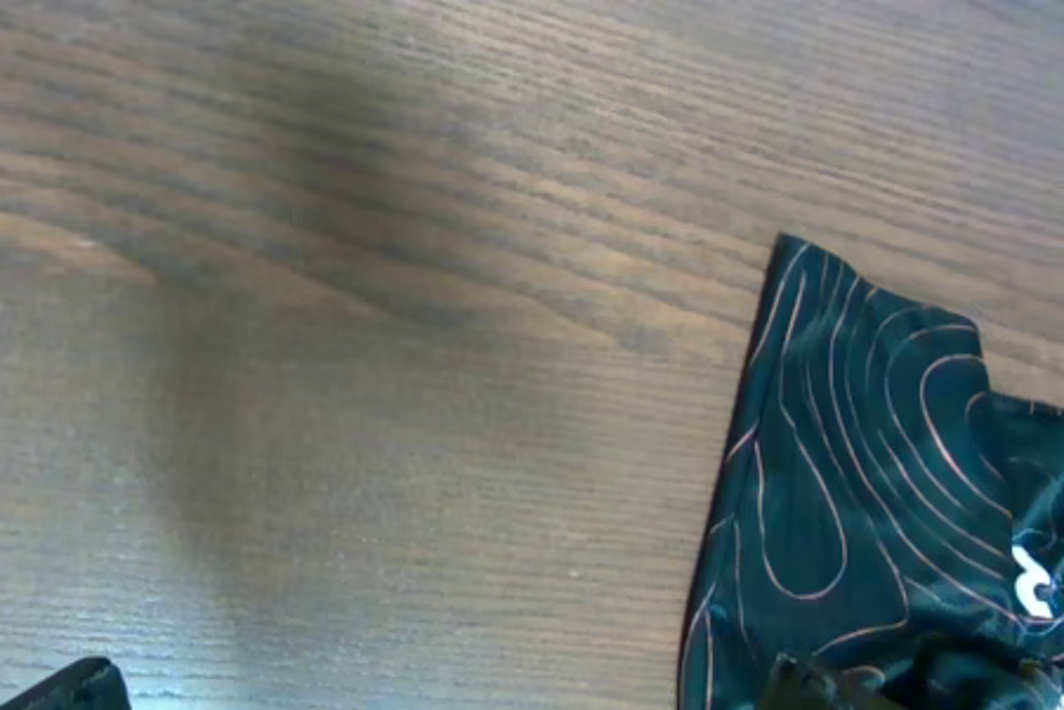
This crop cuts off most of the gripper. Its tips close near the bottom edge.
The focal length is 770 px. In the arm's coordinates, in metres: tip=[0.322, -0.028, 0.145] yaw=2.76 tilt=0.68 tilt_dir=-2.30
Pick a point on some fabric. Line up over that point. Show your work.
Fabric: pixel (951, 534)
Where the gripper would land: (311, 615)
Error right in the picture ≈ 0.250 m
Error up in the picture ≈ 0.029 m
Picture right, in the arm's axes = (cos(yaw), sin(yaw)) = (cos(2.76), sin(2.76)) = (-0.928, 0.372)
Picture up, in the arm's axes = (-sin(yaw), cos(yaw)) = (-0.372, -0.928)
Move = error right · picture right + error up · picture up = 0.250 · (-0.928, 0.372) + 0.029 · (-0.372, -0.928) = (-0.243, 0.066) m
Goal = tip + move = (0.322, -0.028) + (-0.243, 0.066) = (0.079, 0.038) m
Distance to move = √((-0.243)² + 0.066²) = 0.252 m
Already lined up (within 0.02 m)? 0.252 ≥ 0.02, so no
